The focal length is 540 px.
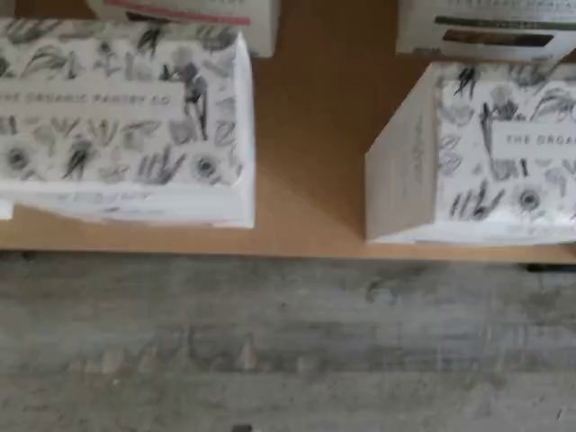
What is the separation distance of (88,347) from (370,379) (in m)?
0.232

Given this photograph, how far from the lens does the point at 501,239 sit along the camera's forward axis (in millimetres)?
312

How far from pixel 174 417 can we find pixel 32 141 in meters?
0.298

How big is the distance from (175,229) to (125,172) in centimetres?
18.0

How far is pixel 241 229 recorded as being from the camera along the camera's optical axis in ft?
1.274

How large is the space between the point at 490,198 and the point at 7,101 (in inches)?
7.39

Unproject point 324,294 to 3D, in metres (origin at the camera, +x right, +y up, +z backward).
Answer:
(0.024, -0.058, -0.458)

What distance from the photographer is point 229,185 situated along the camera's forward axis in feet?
0.690

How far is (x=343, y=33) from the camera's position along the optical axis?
1.325 feet

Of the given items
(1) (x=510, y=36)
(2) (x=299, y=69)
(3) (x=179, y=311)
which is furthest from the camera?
(3) (x=179, y=311)

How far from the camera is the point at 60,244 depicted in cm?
38.5

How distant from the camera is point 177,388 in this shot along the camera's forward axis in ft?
1.454

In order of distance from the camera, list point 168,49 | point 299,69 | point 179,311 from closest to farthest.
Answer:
point 168,49 → point 299,69 → point 179,311

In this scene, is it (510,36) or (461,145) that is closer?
(461,145)

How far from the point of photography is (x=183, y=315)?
1.478 ft

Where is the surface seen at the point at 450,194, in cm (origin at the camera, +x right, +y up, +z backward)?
(6.0, 1.2, -21.1)

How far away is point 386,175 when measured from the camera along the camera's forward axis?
310 millimetres

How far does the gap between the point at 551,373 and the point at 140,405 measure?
34.1cm

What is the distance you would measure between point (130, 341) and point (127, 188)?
0.876 feet

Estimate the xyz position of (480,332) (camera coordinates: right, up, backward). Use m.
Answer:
(0.156, -0.090, -0.461)

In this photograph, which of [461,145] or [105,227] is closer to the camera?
[461,145]

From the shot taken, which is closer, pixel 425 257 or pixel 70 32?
pixel 70 32

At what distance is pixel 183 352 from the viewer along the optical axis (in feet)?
1.466
